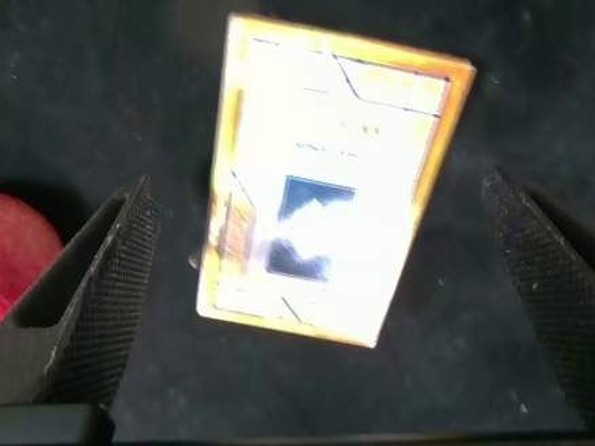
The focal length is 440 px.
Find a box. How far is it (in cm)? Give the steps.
Pixel: (340, 108)
Edges: (213, 163), (426, 204)
Size in pixels = sqrt((426 - 213)^2 + (204 - 163)^2) = 217 px
True size: about 6.3 cm
Depth = focal length * true size / size in pixels = 440 * 6.3 / 217 = 12.8 cm
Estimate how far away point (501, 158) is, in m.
0.138
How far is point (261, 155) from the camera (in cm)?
12.5
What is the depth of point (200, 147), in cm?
14.3
